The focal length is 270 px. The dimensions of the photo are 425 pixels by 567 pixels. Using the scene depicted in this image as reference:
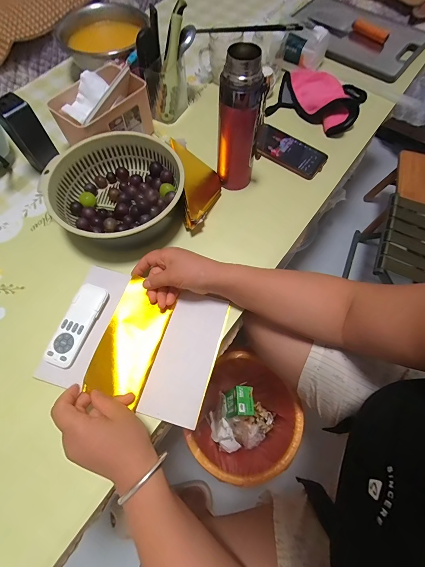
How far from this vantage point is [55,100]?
0.505 m

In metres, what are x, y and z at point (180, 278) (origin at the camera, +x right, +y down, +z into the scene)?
(-0.046, -0.006, 0.388)

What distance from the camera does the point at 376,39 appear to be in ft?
2.285

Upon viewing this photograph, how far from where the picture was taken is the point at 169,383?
0.391 metres

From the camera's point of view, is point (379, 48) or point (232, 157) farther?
point (379, 48)

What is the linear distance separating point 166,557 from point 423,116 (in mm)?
1505

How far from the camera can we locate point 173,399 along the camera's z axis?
0.383 metres

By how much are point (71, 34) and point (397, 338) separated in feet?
3.047

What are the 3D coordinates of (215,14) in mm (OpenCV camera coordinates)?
(10, -809, 817)

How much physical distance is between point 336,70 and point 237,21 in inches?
13.18

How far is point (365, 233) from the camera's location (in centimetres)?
102.9

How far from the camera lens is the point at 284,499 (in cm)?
44.5

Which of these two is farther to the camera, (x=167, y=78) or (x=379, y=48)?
(x=379, y=48)

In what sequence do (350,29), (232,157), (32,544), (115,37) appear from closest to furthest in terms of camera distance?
(32,544) < (232,157) < (115,37) < (350,29)

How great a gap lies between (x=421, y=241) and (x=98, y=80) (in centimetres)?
89.2

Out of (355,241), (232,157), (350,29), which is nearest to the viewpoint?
(232,157)

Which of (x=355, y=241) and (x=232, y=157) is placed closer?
(x=232, y=157)

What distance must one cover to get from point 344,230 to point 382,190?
0.203 metres

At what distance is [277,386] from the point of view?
62.2cm

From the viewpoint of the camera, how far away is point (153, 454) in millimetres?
307

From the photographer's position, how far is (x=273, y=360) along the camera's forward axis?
46.9 cm

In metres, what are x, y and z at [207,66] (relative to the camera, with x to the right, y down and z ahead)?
(-0.013, -0.529, 0.662)

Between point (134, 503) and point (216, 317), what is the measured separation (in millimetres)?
244
